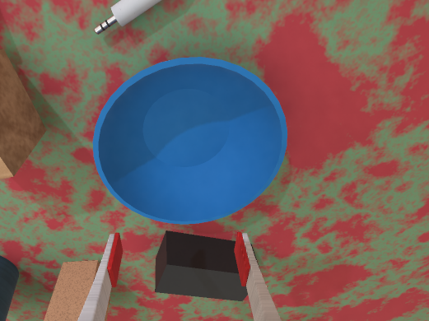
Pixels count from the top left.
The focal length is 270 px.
Q1. I'd like the distance from the camera to the block near (198, 267).
A1. Approximately 9 in.

Q2. How far does the box near (70, 303) sit from the gripper fingertips?
A2. roughly 7 in

Q3. Forward distance along the gripper's axis, fingertips to the bowl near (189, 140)?
A3. Looks like 3 in.

